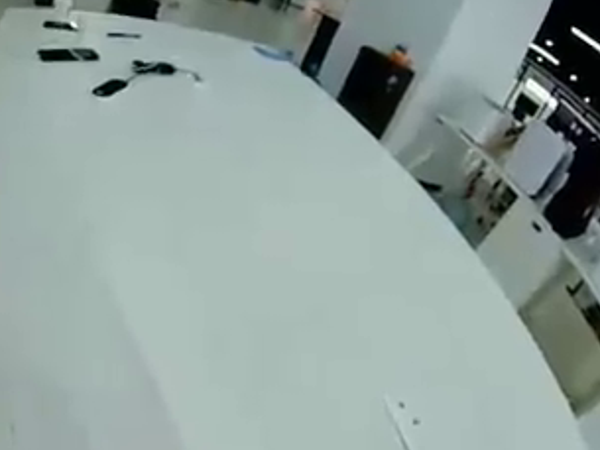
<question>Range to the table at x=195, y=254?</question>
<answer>about 57.4 cm</answer>
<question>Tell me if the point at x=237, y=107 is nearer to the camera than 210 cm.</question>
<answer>yes</answer>
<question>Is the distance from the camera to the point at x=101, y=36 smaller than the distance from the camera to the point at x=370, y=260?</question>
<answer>no</answer>
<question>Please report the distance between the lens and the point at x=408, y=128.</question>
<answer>about 284.0 cm</answer>
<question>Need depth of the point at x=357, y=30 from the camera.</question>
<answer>about 312.5 cm</answer>
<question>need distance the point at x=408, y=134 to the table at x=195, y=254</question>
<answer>about 257.4 cm</answer>
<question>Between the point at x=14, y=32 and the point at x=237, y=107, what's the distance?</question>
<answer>about 74.0 cm</answer>
